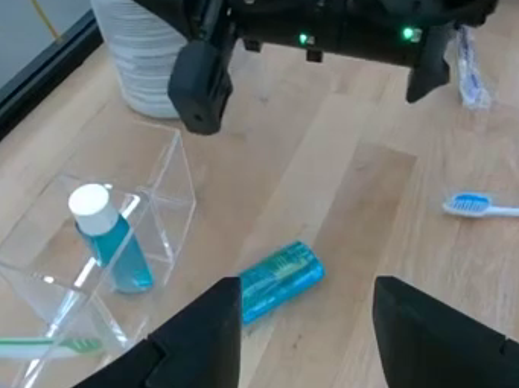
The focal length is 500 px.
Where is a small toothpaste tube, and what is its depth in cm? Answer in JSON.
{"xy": [101, 224], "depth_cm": 27.1}
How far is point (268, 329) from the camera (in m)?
0.320
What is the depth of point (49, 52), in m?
0.493
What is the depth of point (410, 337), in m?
0.085
